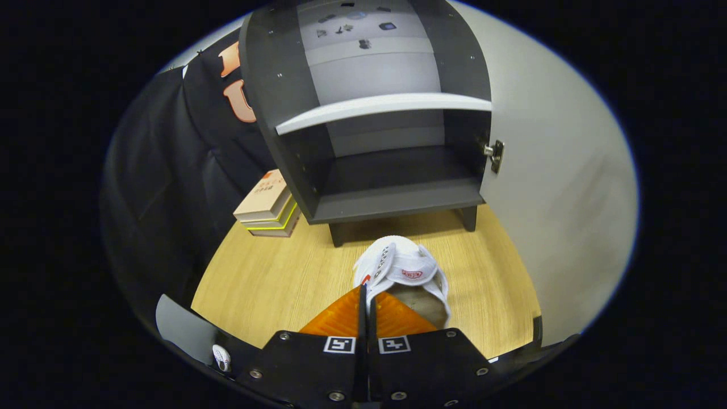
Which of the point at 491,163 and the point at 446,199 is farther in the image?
the point at 446,199

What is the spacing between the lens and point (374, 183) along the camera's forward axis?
37.3cm

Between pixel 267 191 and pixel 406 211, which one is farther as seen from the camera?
pixel 267 191

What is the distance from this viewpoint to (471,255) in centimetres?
30.2

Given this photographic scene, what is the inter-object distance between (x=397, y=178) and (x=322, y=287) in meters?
0.288

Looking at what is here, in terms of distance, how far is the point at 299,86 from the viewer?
11.20 inches

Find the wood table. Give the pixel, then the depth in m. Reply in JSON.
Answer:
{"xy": [272, 278], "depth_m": 0.350}

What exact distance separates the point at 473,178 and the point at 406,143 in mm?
240

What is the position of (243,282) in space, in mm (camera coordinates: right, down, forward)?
(-308, 200, 352)

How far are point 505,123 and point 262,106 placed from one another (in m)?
0.323

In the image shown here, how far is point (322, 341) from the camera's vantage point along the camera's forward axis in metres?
0.063

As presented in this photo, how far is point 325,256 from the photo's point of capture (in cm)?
37.4

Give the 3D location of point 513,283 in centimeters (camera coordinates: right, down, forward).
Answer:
(25.4, 14.5, 22.9)

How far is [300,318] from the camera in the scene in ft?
0.880

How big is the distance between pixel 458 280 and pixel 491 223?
0.574ft

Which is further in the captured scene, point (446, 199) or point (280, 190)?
point (280, 190)

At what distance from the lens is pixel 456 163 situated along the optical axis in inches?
14.84

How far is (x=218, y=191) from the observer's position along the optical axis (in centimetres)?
71.6

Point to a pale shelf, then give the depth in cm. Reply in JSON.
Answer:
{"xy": [381, 107], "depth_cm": 19.3}
